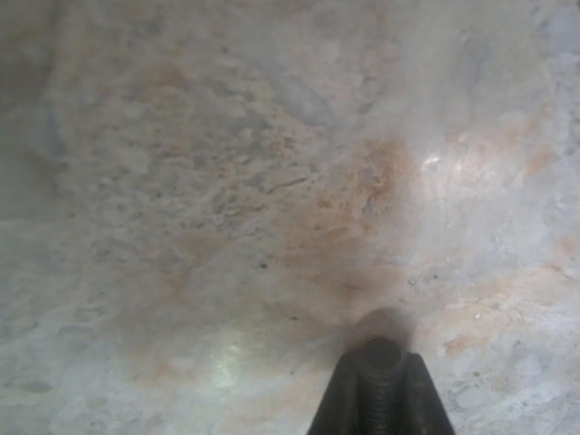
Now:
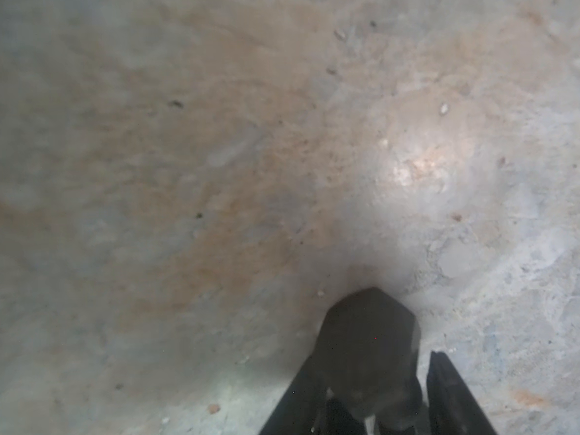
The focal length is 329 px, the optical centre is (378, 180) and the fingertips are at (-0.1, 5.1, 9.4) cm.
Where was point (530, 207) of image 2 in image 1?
[535, 368]
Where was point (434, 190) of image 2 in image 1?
[461, 359]
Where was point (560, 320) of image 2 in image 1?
out of view
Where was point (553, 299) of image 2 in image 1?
[546, 422]
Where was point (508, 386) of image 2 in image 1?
out of view
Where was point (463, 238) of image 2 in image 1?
[478, 385]
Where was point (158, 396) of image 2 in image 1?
out of view
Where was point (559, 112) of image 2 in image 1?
[567, 316]
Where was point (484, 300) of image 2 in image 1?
[488, 421]
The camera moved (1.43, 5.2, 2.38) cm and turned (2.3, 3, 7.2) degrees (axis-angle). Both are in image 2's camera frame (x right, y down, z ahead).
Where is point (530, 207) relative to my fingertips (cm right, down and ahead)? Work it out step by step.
Match in image 1: (535, 368)
Lens distortion: small, but non-square pixels can throw off triangulation
Depth ~ 9.1 cm
Right of the camera = (x - centre x) * depth / focal length = (530 - 378) * 9.1 / 329 = 4.2 cm
Down from the camera = (y - centre y) * depth / focal length = (207 - 180) * 9.1 / 329 = 0.7 cm
From the fingertips = (right, down, depth) - fingertips = (4.2, 0.7, 9.1) - (-0.1, 5.1, 9.4) = (4.3, -4.4, -0.3) cm
Between the fingers? no
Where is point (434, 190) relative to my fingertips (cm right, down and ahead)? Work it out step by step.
Match in image 1: (461, 359)
Lens distortion: small, but non-square pixels can throw off triangulation
Depth ~ 8.0 cm
Right of the camera = (x - centre x) * depth / focal length = (434 - 378) * 8.0 / 329 = 1.4 cm
Down from the camera = (y - centre y) * depth / focal length = (190 - 180) * 8.0 / 329 = 0.2 cm
From the fingertips = (right, down, depth) - fingertips = (1.4, 0.2, 8.0) - (-0.1, 5.1, 9.4) = (1.5, -4.9, -1.4) cm
Between the fingers? no
